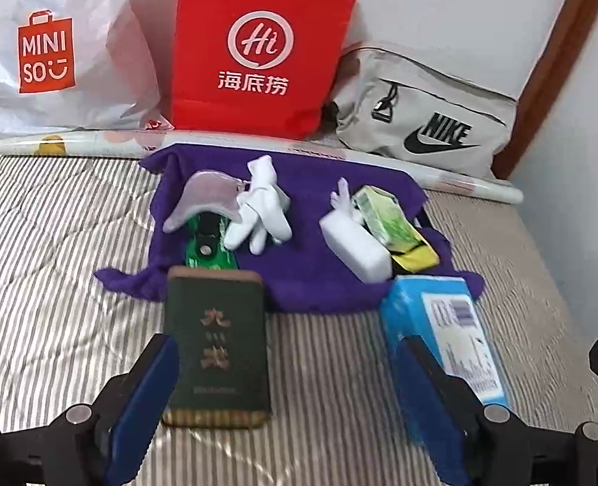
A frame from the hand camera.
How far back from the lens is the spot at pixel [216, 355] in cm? 24.4
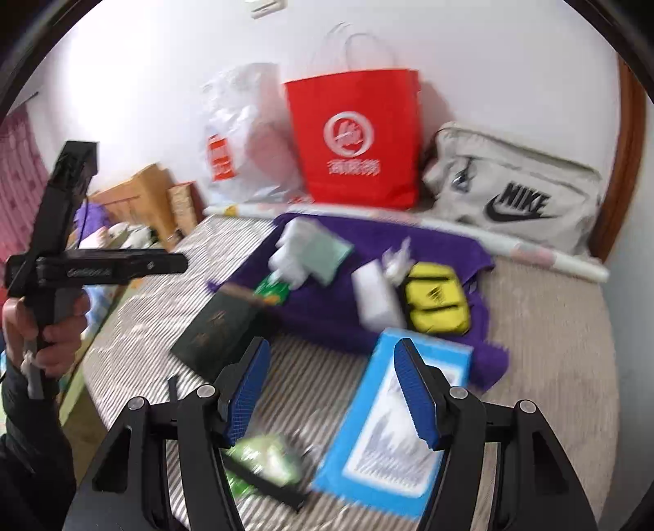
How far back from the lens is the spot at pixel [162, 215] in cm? 84.7
